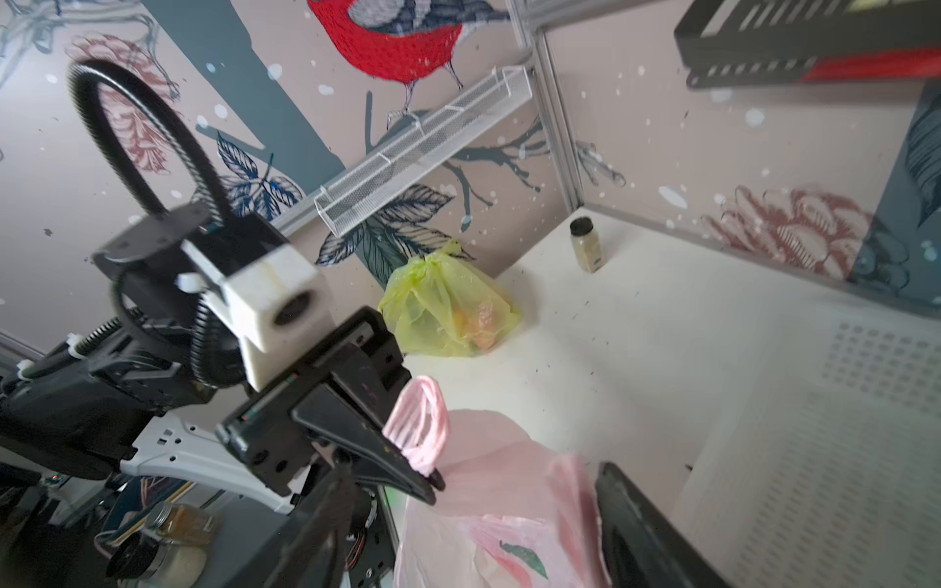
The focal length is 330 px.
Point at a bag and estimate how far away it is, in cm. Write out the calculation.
Location: (449, 313)
Opposite edges: (410, 260), (476, 354)
Apparent span = √((476 − 410)² + (354 − 260)²) = 115 px
True span ≈ 21.7 cm
Distance = focal length × true span / apparent span = 330 × 21.7 / 115 = 62.3 cm
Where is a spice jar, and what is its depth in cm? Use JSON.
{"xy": [181, 523], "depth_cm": 62.5}
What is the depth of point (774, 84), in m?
0.309
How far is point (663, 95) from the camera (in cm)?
56.9
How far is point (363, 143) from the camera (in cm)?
63.6
